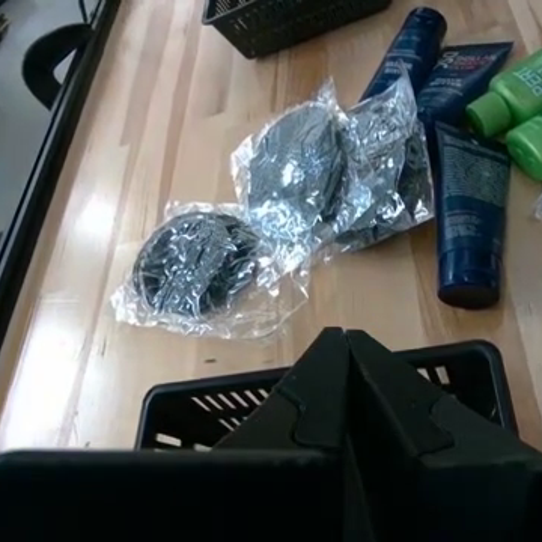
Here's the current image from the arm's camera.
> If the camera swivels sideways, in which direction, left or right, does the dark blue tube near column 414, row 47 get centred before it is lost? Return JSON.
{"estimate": "right"}
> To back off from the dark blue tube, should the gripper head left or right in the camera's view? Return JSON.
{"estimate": "left"}
